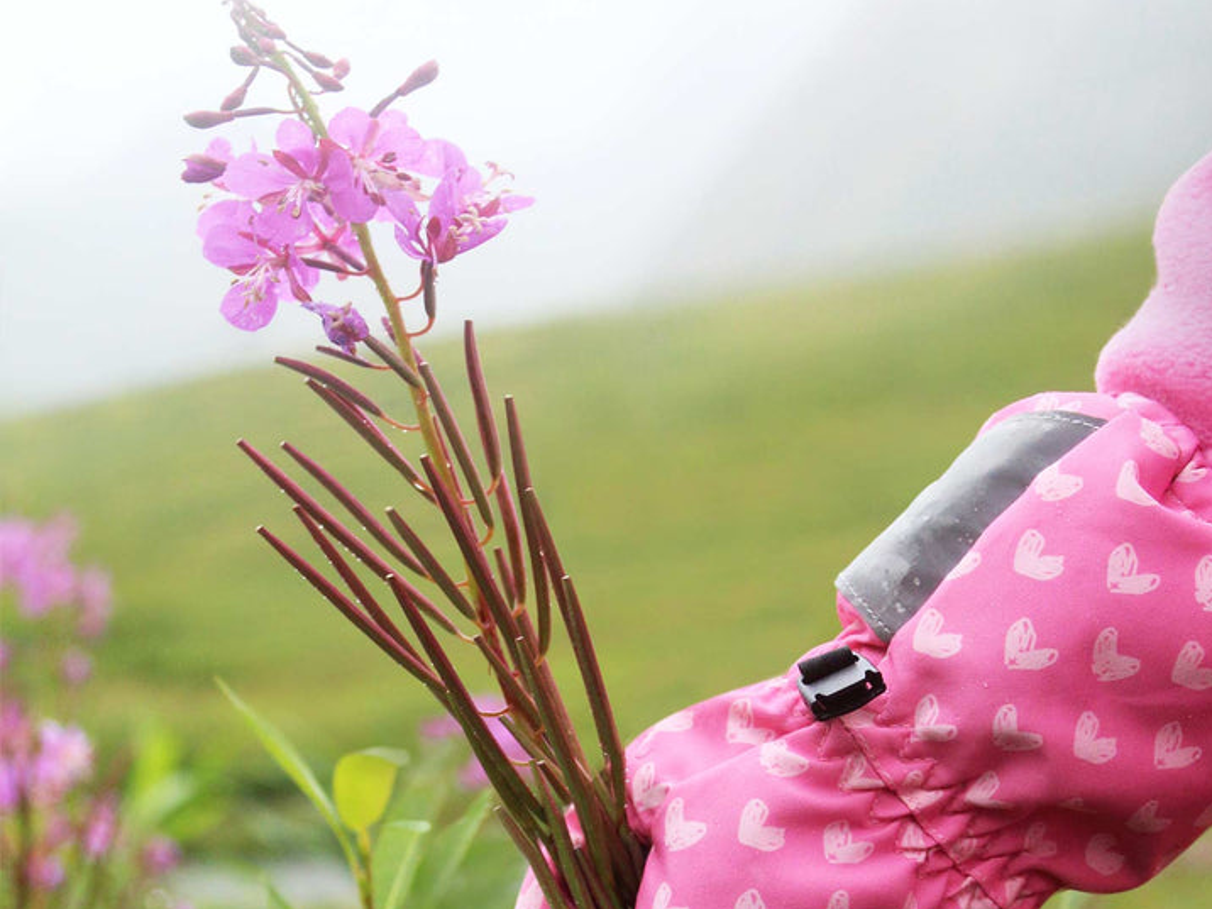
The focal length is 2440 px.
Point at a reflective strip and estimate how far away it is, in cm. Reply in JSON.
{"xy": [955, 513], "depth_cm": 49.1}
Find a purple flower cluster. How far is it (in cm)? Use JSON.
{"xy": [334, 202], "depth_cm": 43.9}
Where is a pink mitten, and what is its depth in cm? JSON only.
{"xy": [909, 801], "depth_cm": 47.9}
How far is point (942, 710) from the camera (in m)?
0.472
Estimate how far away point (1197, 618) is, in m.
0.471
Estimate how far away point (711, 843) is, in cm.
46.7
